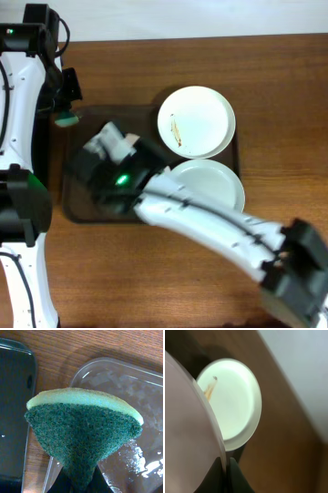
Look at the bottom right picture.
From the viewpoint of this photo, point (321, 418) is 71.8cm away.
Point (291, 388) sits 62.0cm from the camera.
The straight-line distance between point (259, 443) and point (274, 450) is 8.8cm.
